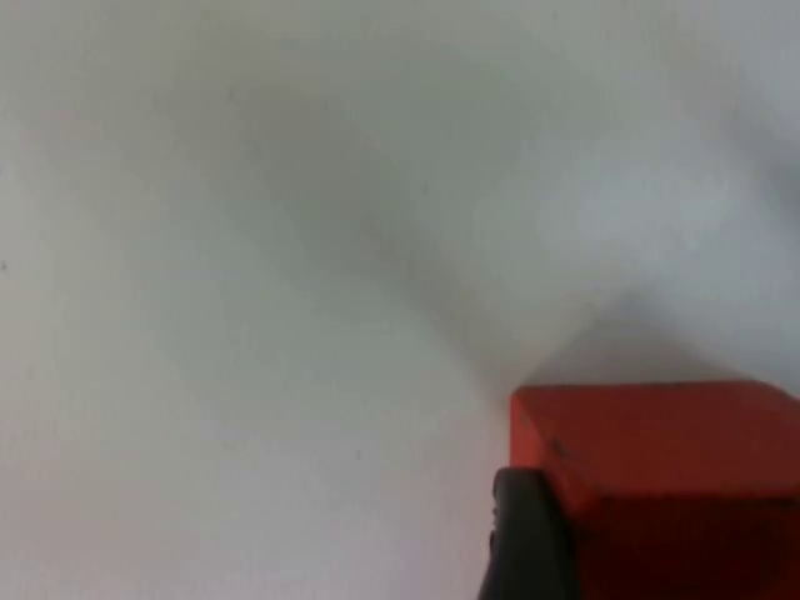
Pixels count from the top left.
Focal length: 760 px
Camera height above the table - 140 millimeters
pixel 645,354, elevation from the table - 0 millimeters
